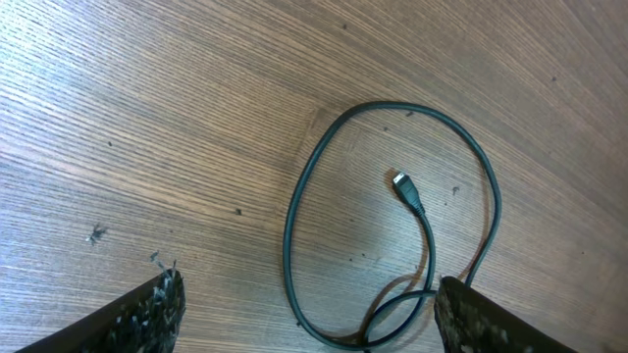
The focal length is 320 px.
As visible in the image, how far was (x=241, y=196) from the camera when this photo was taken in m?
0.214

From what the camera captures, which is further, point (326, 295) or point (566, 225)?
point (566, 225)

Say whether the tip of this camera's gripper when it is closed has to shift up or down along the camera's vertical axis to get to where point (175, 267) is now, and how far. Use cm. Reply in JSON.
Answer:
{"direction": "down", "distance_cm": 2.5}

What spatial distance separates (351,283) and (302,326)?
51 mm

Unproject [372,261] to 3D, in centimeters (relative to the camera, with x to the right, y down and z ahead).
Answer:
(4.8, 7.0, 26.5)

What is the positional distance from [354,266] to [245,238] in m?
0.094

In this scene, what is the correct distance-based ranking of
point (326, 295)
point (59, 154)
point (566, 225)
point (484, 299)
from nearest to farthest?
point (484, 299) < point (59, 154) < point (326, 295) < point (566, 225)

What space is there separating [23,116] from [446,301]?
213mm

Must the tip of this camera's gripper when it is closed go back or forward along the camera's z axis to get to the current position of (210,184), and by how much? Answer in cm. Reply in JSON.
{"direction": "forward", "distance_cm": 11.0}

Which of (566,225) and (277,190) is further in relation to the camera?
(566,225)

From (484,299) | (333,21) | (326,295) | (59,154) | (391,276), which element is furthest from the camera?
(391,276)

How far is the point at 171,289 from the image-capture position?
87 millimetres

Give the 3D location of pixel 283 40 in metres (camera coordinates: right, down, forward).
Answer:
(-0.020, -0.088, 0.204)

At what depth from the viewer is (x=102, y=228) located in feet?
0.612

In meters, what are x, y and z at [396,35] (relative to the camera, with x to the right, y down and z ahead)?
(0.061, -0.104, 0.233)

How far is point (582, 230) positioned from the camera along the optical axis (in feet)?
1.224

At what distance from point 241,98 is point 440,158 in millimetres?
171

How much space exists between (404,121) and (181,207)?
0.574ft

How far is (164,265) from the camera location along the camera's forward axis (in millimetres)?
204

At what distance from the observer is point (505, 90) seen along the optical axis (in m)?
0.284

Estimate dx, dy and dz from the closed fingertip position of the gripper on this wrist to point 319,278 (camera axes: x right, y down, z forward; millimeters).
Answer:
(5, 46, 154)

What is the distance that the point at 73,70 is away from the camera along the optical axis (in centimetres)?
16.7

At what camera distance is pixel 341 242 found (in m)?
0.250

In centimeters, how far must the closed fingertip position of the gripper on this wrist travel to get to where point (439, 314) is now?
3.9

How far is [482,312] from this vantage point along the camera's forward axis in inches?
2.86

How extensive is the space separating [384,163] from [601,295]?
0.405 metres
